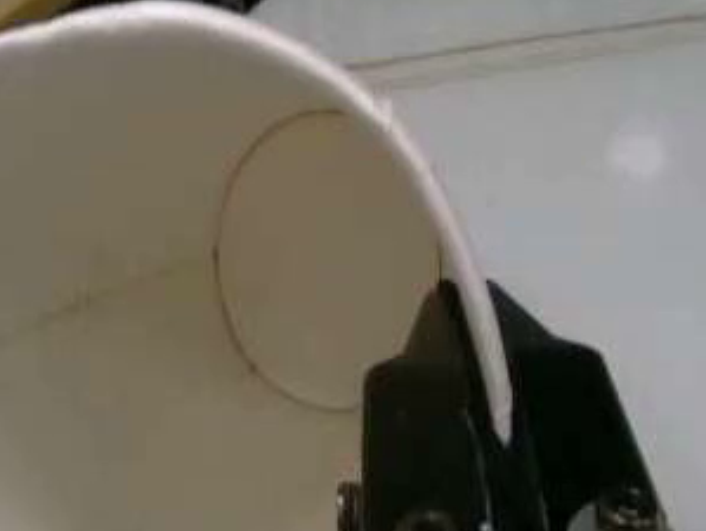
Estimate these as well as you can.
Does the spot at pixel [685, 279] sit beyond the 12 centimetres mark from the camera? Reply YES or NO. YES
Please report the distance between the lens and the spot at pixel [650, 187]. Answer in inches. Depth: 10.6 inches.
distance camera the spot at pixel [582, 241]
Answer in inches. Roughly 10.0 inches from the viewpoint.
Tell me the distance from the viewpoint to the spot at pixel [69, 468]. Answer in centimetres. It's roughly 17.2 centimetres from the lens.
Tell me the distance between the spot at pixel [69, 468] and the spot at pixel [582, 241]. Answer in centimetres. approx 16.8 centimetres
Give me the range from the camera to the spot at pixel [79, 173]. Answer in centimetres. Approximately 15.6 centimetres.
